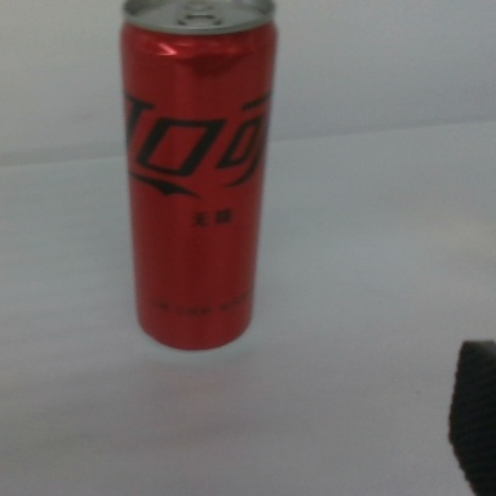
[INFO] jaw tip to the red can seen at (194, 179) distance (m): 0.119
